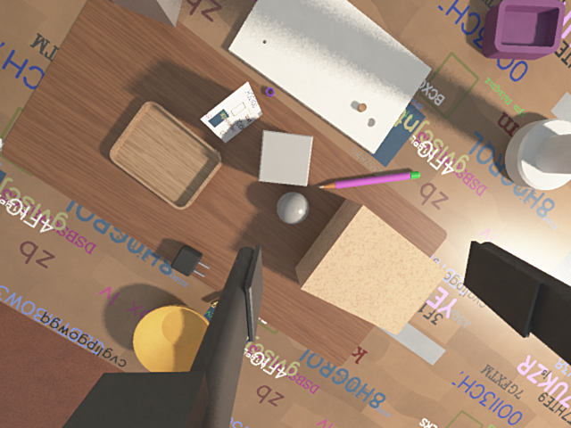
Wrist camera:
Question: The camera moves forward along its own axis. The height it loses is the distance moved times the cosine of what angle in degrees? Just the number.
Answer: 10

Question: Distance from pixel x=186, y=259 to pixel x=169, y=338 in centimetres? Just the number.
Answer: 12.5

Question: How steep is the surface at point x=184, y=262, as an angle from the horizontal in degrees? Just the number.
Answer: 0

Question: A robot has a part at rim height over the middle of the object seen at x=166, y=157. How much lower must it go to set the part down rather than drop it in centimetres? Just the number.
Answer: 1.0

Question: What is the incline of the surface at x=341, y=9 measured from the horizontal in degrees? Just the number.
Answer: 0

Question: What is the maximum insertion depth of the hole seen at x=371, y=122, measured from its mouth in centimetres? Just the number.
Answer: 0.6

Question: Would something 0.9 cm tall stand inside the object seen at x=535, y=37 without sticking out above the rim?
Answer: Yes

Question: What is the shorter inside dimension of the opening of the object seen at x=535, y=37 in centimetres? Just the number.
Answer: 4.3

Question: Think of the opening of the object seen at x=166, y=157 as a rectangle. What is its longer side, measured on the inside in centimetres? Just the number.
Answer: 10.3

